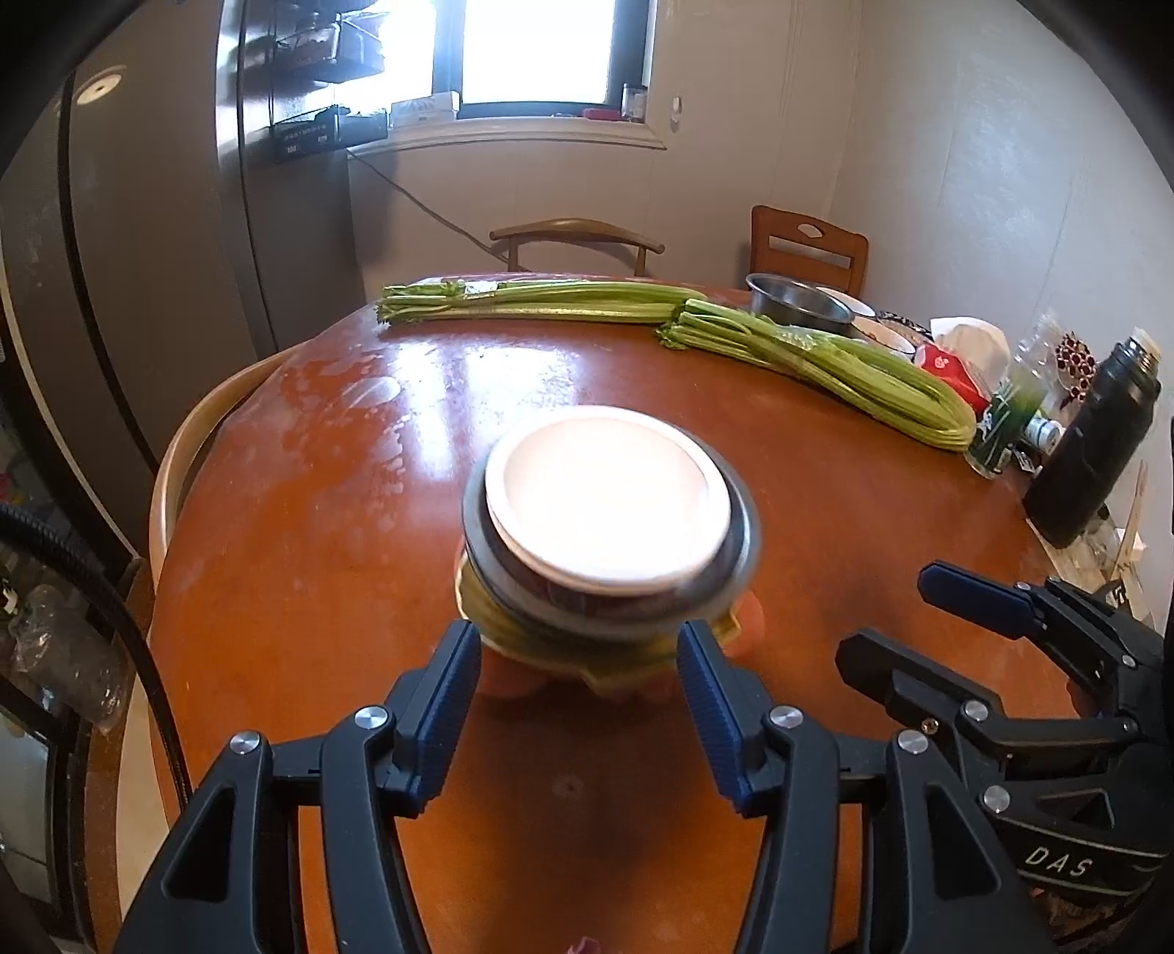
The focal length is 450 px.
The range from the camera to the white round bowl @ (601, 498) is 19.5 cm.
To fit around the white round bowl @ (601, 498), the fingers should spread 10.7 cm.
